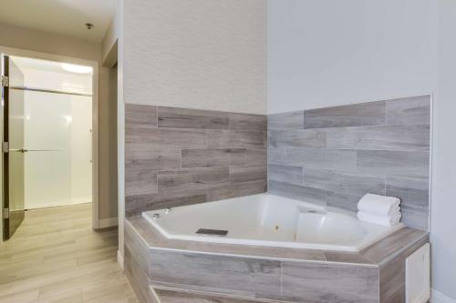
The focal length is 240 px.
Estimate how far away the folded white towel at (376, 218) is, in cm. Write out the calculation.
Edge pixels: (357, 217), (400, 219)
Actual span ~ 30.0 cm
Apparent span = sqrt((400 - 357)**2 + (219 - 217)**2) = 43 px
Distance = focal length * actual span / apparent span = 240 * 30.0 / 43 = 167.4 cm
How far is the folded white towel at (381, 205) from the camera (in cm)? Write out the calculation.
Edge pixels: (357, 202), (400, 208)
Actual span ~ 29.6 cm
Apparent span = sqrt((400 - 357)**2 + (208 - 202)**2) = 43 px
Distance = focal length * actual span / apparent span = 240 * 29.6 / 43 = 165.2 cm
